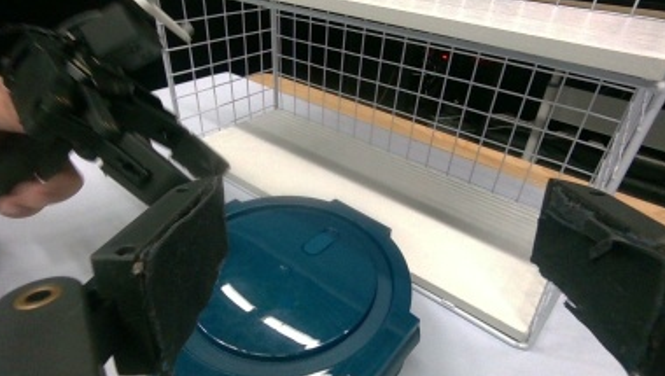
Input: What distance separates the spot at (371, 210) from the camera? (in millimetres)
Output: 360 millimetres
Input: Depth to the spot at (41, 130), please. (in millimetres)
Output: 186 millimetres
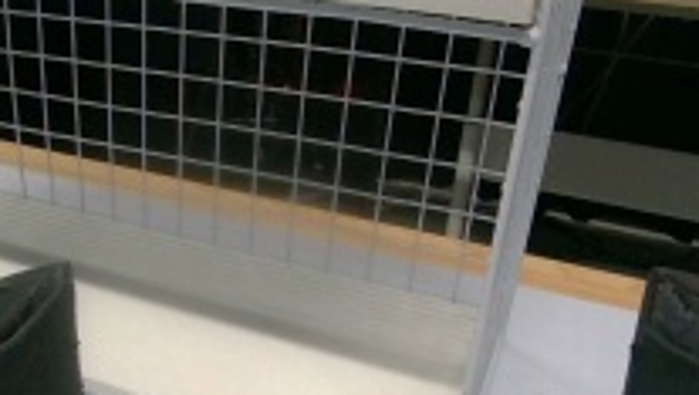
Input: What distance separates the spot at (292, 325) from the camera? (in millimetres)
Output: 386 millimetres
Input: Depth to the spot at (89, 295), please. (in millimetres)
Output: 393 millimetres
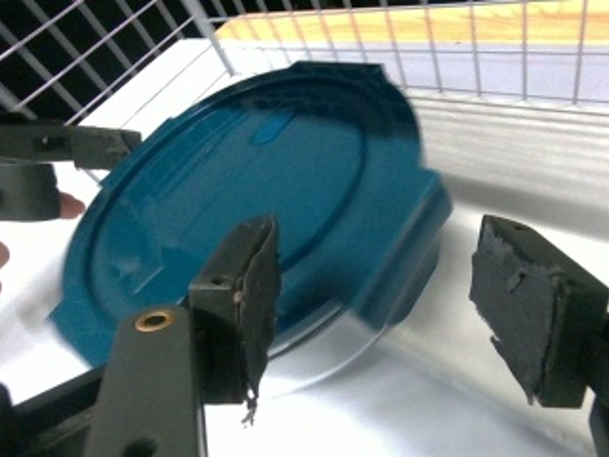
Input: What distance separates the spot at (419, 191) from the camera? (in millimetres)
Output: 133 millimetres
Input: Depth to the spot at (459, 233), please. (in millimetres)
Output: 185 millimetres
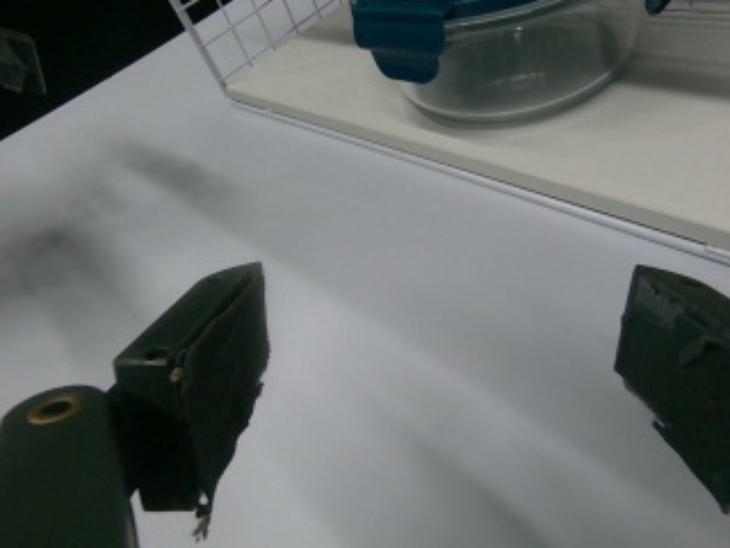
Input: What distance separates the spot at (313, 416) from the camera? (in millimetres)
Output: 184 millimetres
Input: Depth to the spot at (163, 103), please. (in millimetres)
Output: 425 millimetres
